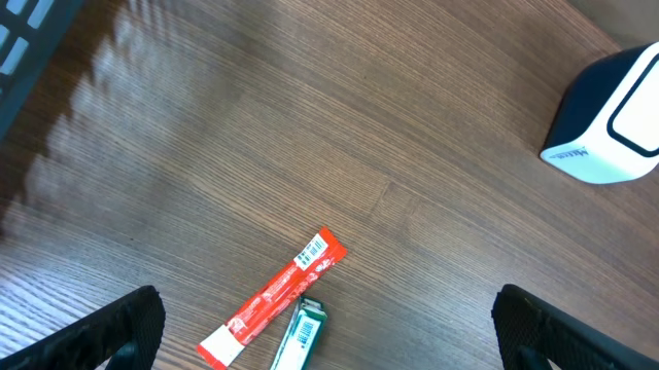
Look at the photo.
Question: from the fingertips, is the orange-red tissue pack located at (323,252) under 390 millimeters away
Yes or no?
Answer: Yes

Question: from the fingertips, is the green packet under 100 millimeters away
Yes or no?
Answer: No

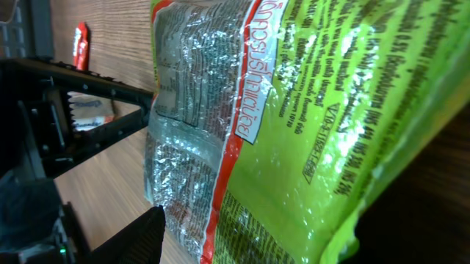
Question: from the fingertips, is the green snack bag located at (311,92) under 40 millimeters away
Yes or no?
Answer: No

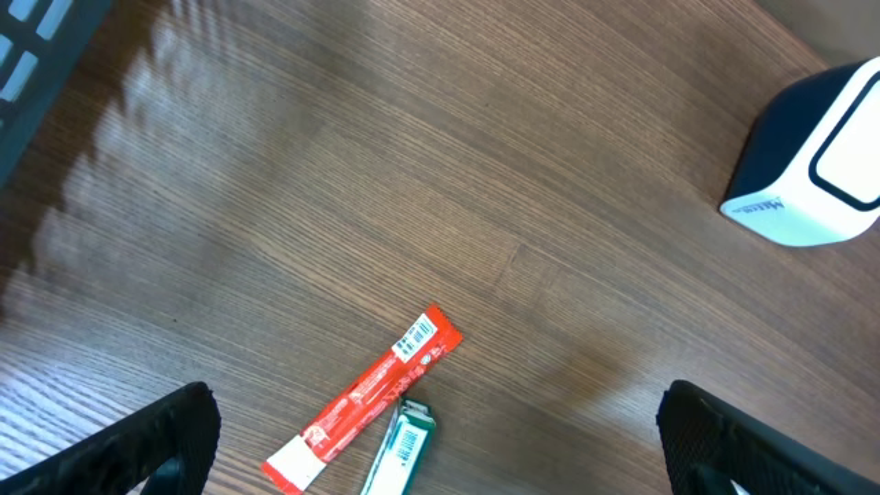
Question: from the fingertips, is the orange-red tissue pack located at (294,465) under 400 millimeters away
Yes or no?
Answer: Yes

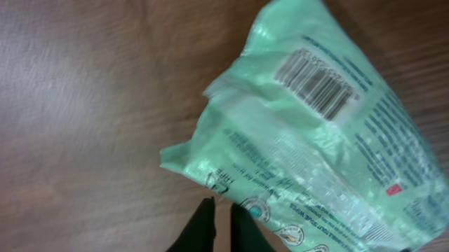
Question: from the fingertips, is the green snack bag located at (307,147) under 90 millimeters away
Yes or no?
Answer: Yes

